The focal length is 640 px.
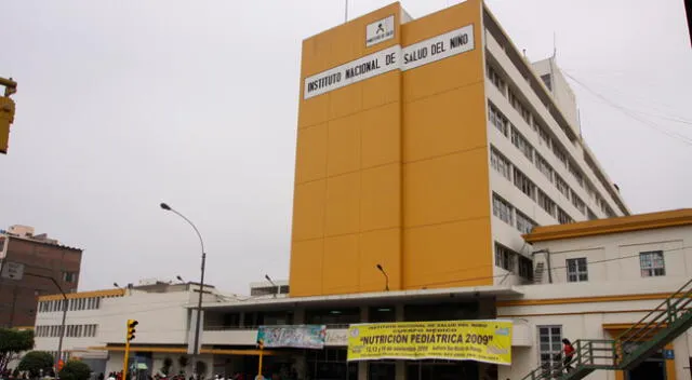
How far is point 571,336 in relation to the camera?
32.4 metres

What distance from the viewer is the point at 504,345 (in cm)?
3102

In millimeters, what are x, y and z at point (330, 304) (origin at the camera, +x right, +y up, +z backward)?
(-1029, -7560, -42156)

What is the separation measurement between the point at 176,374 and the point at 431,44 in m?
31.9

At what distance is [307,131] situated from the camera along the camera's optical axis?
48594mm

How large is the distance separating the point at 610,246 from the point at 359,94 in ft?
64.8

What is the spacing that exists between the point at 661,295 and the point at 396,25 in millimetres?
25000

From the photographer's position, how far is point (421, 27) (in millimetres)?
44438

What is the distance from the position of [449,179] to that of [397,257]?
19.1 feet

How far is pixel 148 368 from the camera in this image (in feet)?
175

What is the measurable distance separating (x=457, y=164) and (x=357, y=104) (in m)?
9.83

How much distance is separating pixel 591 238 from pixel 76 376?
1530 inches

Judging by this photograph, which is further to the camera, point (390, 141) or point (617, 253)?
point (390, 141)

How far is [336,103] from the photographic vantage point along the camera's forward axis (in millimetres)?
47312

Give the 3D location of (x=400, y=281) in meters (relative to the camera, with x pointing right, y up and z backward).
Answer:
(3.39, -5.67, -39.84)

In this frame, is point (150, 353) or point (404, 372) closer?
point (404, 372)

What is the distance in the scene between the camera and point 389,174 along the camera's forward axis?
1665 inches

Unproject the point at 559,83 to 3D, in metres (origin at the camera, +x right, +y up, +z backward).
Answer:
(21.15, 10.55, -63.59)

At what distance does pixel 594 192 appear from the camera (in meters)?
71.9

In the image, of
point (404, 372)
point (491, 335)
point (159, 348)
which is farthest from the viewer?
point (159, 348)

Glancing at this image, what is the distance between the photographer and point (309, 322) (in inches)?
1747

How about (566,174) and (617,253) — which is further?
(566,174)

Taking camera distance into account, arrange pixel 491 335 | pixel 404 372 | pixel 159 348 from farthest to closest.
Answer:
pixel 159 348 → pixel 404 372 → pixel 491 335
